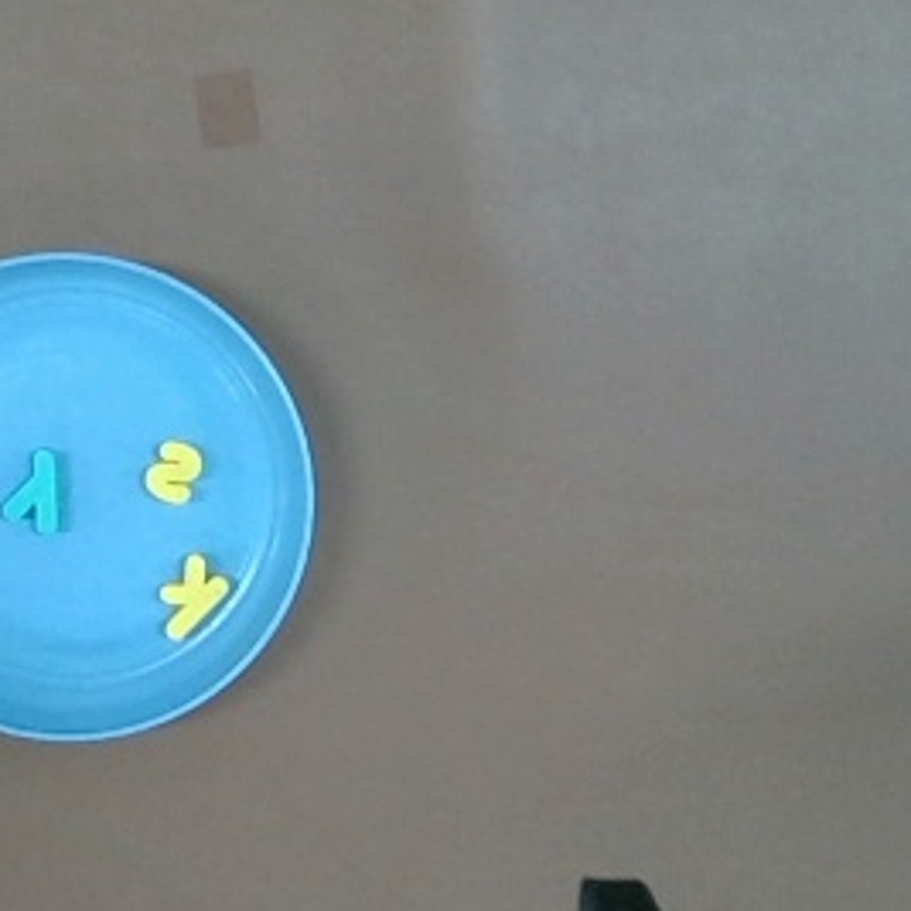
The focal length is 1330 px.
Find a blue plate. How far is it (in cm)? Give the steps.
Position in the image: (11, 516)
Endpoints: (66, 254), (66, 738)
Span in pixels = 738 - 254 = 484 px
Real span: about 19.8 cm
Depth = focal length * real span / span in pixels = 1330 * 19.8 / 484 = 54.4 cm
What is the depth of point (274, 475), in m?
0.544
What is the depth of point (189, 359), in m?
0.543
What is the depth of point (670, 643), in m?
0.562
